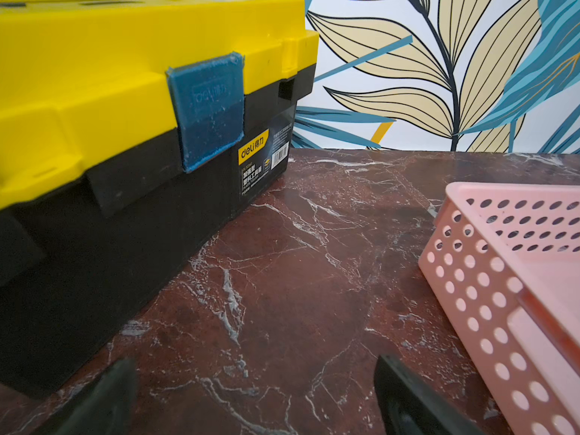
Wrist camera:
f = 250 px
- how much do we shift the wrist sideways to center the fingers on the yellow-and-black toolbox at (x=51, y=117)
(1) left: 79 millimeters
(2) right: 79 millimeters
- (1) left: 79 millimeters
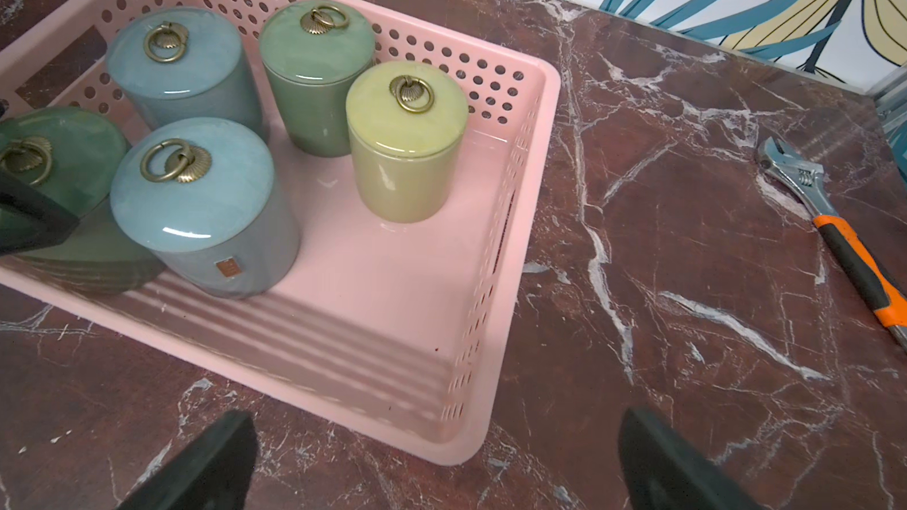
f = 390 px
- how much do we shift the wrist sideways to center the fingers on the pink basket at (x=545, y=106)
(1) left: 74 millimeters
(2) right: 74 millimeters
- (2) right: 74 millimeters
